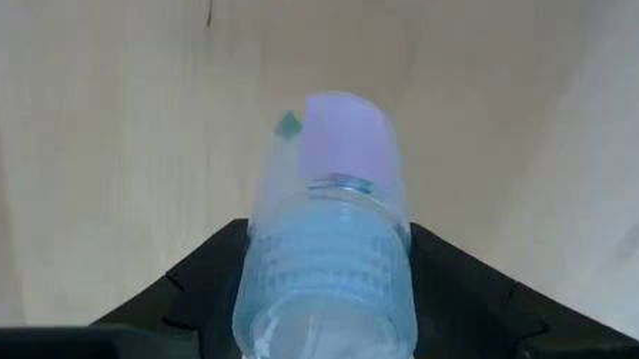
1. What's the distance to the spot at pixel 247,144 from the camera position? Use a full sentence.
In camera coordinates, the spot at pixel 247,144 has a depth of 16.4 centimetres.
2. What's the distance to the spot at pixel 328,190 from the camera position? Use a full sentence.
In camera coordinates, the spot at pixel 328,190 has a depth of 8.8 centimetres.
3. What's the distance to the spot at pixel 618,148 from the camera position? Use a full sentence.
In camera coordinates, the spot at pixel 618,148 has a depth of 16.2 centimetres.
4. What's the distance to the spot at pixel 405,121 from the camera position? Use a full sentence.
In camera coordinates, the spot at pixel 405,121 has a depth of 15.8 centimetres.
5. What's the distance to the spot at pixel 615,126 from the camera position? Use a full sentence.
In camera coordinates, the spot at pixel 615,126 has a depth of 15.7 centimetres.
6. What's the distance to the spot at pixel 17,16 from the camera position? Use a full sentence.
In camera coordinates, the spot at pixel 17,16 has a depth of 14.2 centimetres.
